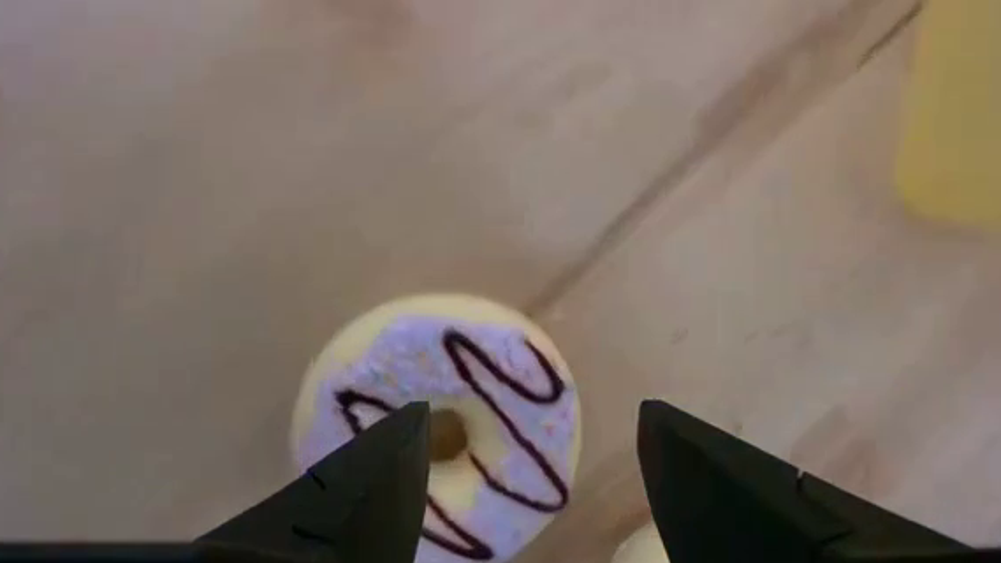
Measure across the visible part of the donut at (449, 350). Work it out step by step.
Physical span ≈ 7.7 cm
Edges: (343, 327), (549, 521)
Apparent span = √((549 - 343)² + (521 - 327)²) = 283 px
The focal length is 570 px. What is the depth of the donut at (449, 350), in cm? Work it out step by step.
Distance = focal length · physical span / apparent span = 570 · 7.7 / 283 = 15.5 cm
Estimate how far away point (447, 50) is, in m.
0.157
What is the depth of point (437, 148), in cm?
16.2
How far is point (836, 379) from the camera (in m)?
0.192
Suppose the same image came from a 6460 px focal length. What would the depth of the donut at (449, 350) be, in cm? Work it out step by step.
Distance = focal length · physical span / apparent span = 6460 · 7.7 / 283 = 175.8 cm
